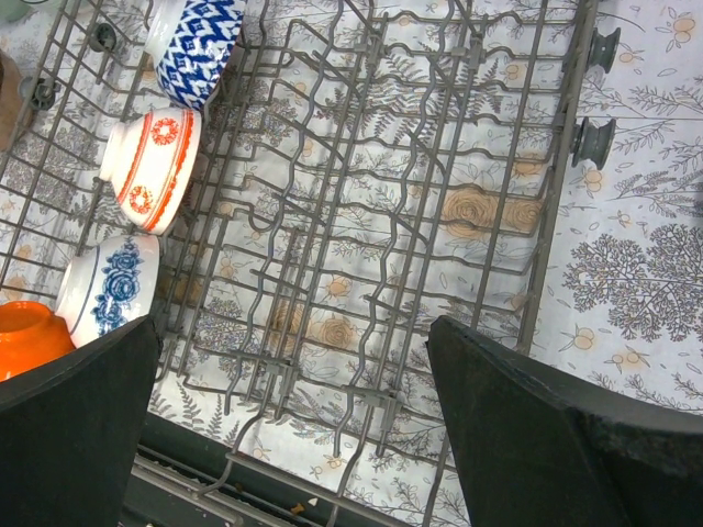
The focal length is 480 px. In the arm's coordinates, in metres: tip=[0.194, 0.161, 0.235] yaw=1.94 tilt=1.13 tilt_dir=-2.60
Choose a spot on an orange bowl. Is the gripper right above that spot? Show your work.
Orange bowl: at (17, 337)
Going straight down, the gripper lands at: (398, 358)
Error right in the picture: about -0.274 m
Error up in the picture: about 0.015 m
Picture right, in the arm's axes = (cos(yaw), sin(yaw)) = (cos(1.94), sin(1.94)) = (-0.361, 0.933)
Picture up, in the arm's axes = (-sin(yaw), cos(yaw)) = (-0.933, -0.361)
Move = error right * picture right + error up * picture up = -0.274 * (-0.361, 0.933) + 0.015 * (-0.933, -0.361) = (0.085, -0.261) m
Goal = tip + move = (0.194, 0.161) + (0.085, -0.261) = (0.279, -0.100) m
Distance to move = sqrt(0.085^2 + (-0.261)^2) = 0.274 m
Lined up (within 0.02 m)? 0.274 >= 0.02, so no
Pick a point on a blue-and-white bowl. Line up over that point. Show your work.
Blue-and-white bowl: at (194, 24)
Going straight down, the gripper lands at: (398, 358)
Error right in the picture: about -0.133 m
Error up in the picture: about 0.258 m
Picture right, in the arm's axes = (cos(yaw), sin(yaw)) = (cos(1.94), sin(1.94)) = (-0.361, 0.933)
Picture up, in the arm's axes = (-sin(yaw), cos(yaw)) = (-0.933, -0.361)
Move = error right * picture right + error up * picture up = -0.133 * (-0.361, 0.933) + 0.258 * (-0.933, -0.361) = (-0.193, -0.217) m
Goal = tip + move = (0.194, 0.161) + (-0.193, -0.217) = (0.001, -0.056) m
Distance to move = sqrt((-0.193)^2 + (-0.217)^2) = 0.290 m
Already lined up (within 0.02 m)? 0.290 >= 0.02, so no
